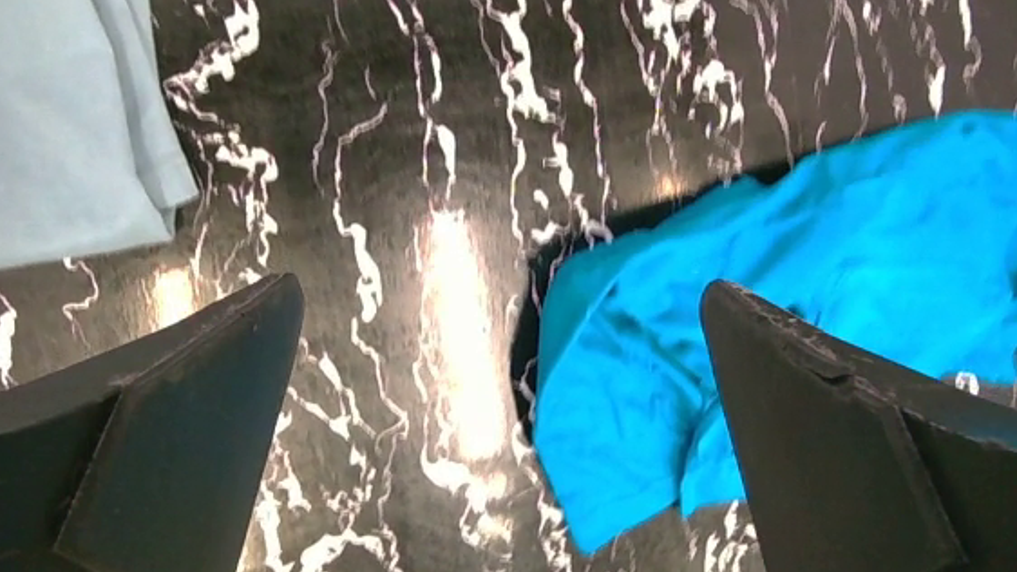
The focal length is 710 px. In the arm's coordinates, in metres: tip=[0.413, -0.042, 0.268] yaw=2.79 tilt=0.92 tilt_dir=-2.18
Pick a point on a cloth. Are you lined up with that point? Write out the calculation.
Cloth: pixel (55, 151)
Where the gripper would land, going straight down: (359, 239)
Error right in the image ~ -0.140 m
Error up in the image ~ 0.041 m
Image right, in the arm's axes = (cos(yaw), sin(yaw)) = (cos(2.79), sin(2.79)) = (-0.939, 0.344)
Image up, in the arm's axes = (-sin(yaw), cos(yaw)) = (-0.344, -0.939)
Move = error right * image right + error up * image up = -0.140 * (-0.939, 0.344) + 0.041 * (-0.344, -0.939) = (0.117, -0.087) m
Target = tip + move = (0.413, -0.042) + (0.117, -0.087) = (0.530, -0.129) m
Length of the move = sqrt(0.117**2 + (-0.087)**2) = 0.146 m
Lined up (within 0.02 m)? 0.146 >= 0.02, so no
